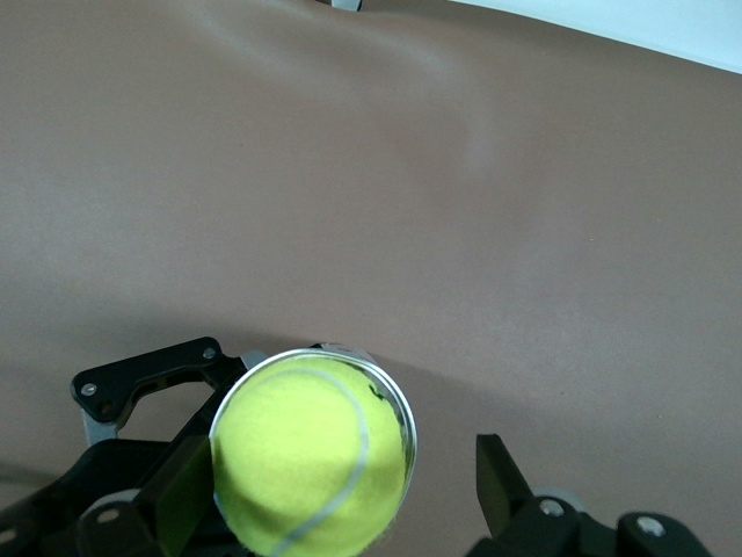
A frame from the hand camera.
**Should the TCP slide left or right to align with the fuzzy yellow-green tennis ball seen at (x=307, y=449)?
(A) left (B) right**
(A) left

